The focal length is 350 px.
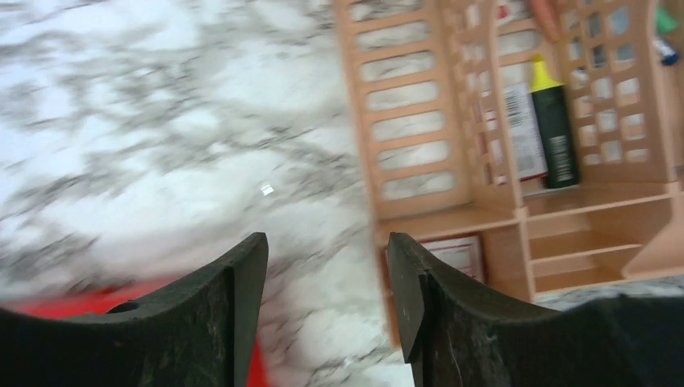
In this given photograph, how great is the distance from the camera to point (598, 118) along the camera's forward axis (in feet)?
0.794

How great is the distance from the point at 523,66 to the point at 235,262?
264 millimetres

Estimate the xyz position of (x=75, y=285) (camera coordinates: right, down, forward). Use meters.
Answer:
(-0.237, 0.079, 0.304)

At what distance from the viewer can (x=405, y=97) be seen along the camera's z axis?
27.7 centimetres

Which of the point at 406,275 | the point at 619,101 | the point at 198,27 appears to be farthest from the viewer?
the point at 198,27

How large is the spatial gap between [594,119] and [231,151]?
0.274 metres

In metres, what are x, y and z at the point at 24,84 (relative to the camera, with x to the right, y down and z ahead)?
(-0.274, -0.096, 0.297)

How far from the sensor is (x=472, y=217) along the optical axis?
0.766 feet

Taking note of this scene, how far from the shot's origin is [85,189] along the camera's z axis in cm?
29.8

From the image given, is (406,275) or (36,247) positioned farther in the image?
(36,247)

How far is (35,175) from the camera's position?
11.83 inches

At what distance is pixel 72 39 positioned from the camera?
0.292 meters

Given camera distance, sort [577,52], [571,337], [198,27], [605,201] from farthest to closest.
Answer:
1. [198,27]
2. [577,52]
3. [605,201]
4. [571,337]

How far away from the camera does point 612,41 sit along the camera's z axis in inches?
9.01

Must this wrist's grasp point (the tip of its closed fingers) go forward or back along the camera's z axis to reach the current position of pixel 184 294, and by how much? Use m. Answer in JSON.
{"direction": "back", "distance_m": 0.067}

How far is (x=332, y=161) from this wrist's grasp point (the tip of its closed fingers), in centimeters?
14.2

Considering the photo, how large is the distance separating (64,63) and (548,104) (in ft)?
1.293

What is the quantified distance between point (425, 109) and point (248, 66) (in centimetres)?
14.7

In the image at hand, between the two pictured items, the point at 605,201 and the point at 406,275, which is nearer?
the point at 406,275

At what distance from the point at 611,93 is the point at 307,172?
0.725 feet

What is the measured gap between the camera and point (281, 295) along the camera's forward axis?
292 mm

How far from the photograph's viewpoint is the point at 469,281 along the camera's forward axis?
91 mm

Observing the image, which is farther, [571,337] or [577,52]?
[577,52]

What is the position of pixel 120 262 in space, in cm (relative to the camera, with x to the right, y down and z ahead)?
(-19.4, 5.8, 30.0)

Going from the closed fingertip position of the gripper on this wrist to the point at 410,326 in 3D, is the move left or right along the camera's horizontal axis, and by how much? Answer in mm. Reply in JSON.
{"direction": "right", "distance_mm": 27}

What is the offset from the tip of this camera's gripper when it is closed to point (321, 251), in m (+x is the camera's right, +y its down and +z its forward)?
(-0.012, 0.028, 0.139)

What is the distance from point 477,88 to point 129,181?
28.7 centimetres
